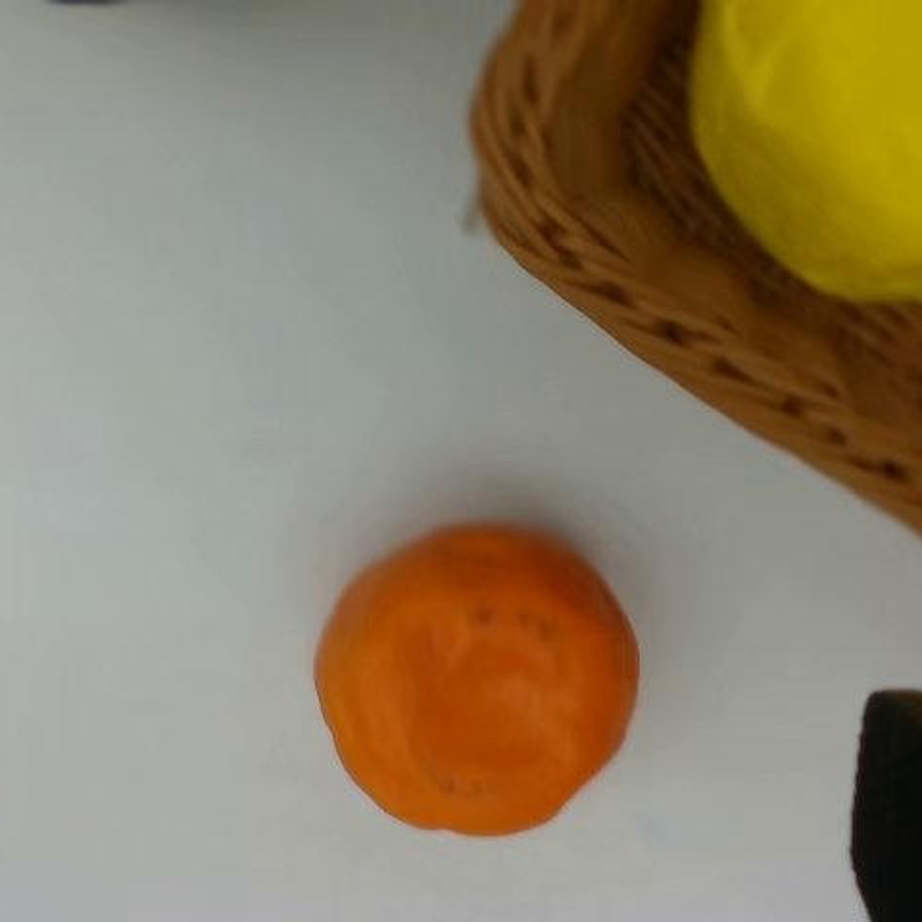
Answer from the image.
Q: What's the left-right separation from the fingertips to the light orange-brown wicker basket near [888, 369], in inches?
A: Right by 5.0in.
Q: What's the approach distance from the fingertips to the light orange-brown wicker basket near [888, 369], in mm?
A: 171mm.
